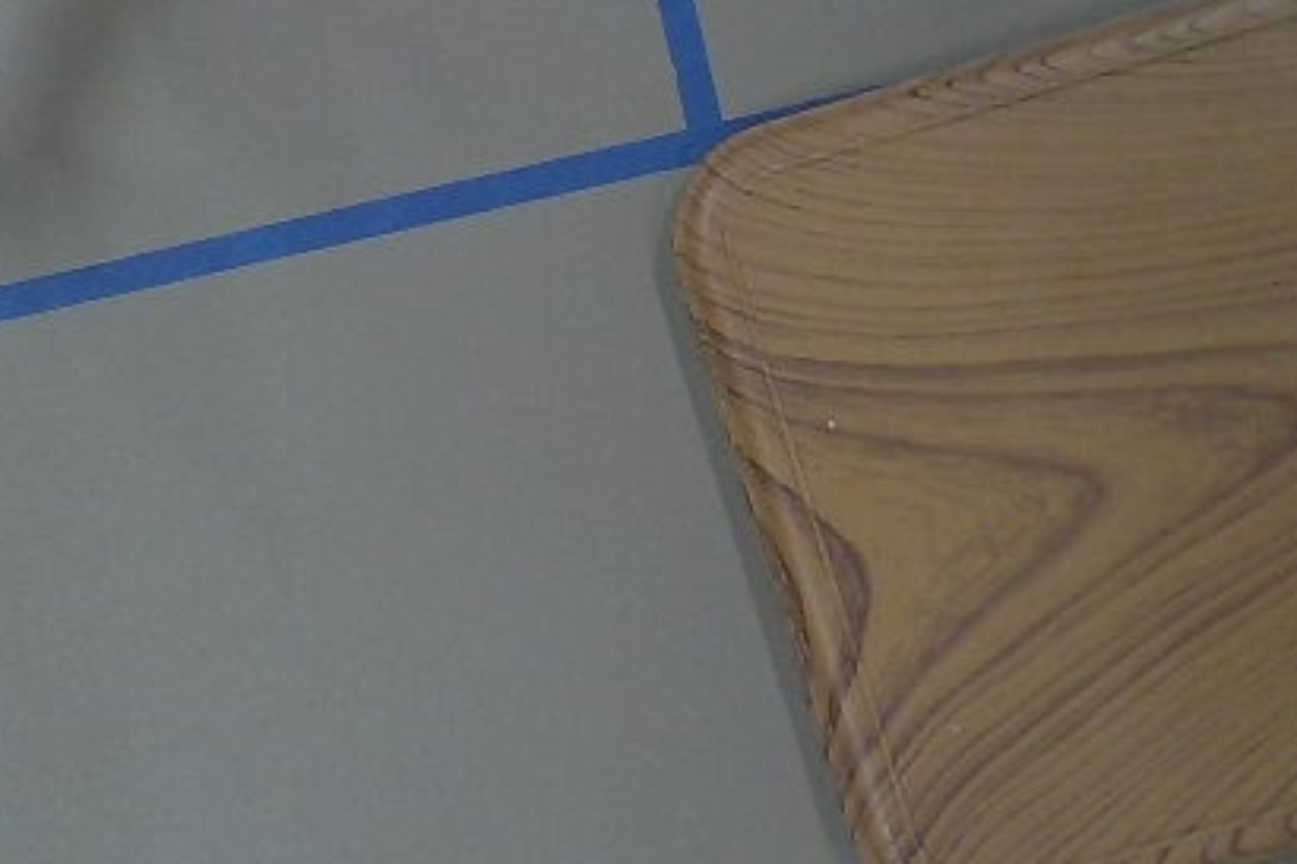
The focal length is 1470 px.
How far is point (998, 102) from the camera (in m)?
0.390
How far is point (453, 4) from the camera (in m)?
0.417
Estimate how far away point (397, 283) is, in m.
0.412
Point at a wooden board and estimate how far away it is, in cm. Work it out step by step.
Position in the image: (1124, 514)
Endpoints: (1058, 45), (1296, 853)
Size in the image = √((1296 − 1058)² + (853 − 45)²) = 842 px
Physical size ≈ 21.4 cm
Distance from the camera = focal length × physical size ÷ size in the image = 1470 × 21.4 ÷ 842 = 37.4 cm
